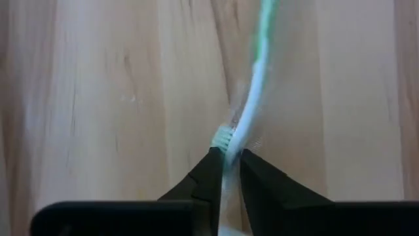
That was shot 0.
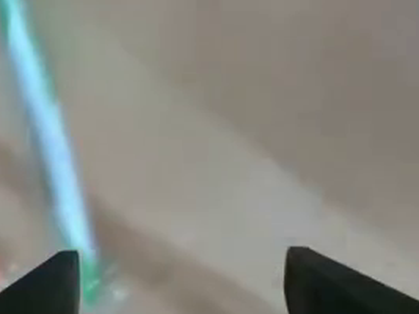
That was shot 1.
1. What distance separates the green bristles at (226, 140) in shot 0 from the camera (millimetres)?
About 114 millimetres
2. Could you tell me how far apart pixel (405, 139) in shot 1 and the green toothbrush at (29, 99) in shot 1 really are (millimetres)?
About 98 millimetres
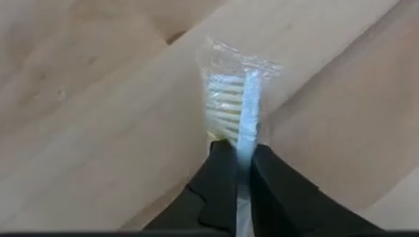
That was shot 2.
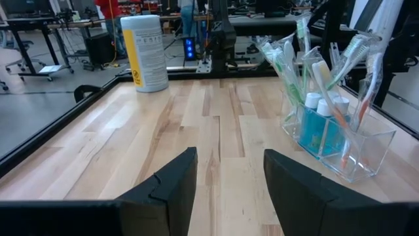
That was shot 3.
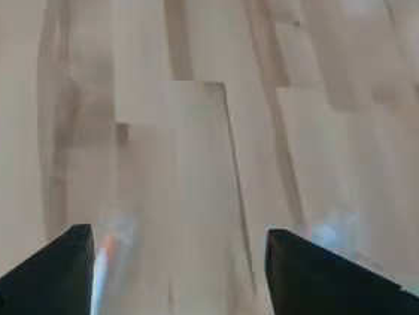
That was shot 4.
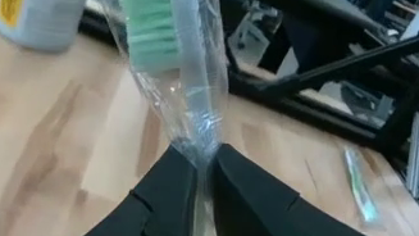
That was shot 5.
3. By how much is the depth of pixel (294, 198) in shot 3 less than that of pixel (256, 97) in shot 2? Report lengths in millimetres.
36 millimetres
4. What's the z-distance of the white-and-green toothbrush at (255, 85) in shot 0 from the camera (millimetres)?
About 116 millimetres
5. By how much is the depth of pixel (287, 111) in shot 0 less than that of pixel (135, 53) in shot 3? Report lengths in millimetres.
451 millimetres
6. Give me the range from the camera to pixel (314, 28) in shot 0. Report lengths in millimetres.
About 116 millimetres
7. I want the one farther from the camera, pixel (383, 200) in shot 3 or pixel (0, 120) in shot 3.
Pixel (0, 120) in shot 3
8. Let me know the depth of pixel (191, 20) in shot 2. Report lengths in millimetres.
About 109 millimetres
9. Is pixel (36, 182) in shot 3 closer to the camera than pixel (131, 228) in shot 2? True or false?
False
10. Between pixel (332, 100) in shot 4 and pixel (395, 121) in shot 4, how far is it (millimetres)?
About 56 millimetres
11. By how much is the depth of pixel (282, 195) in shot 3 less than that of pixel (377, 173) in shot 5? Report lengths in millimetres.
566 millimetres
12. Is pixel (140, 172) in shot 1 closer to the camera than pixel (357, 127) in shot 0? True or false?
False
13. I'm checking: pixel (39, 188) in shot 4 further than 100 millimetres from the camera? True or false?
True
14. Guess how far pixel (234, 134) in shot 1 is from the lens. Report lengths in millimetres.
About 133 millimetres
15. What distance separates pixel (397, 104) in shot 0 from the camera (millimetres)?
About 117 millimetres
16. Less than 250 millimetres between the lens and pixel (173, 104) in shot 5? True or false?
True
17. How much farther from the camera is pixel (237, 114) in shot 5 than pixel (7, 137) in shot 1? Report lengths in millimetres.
461 millimetres
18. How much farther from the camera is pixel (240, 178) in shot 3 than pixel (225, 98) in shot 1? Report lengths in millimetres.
195 millimetres
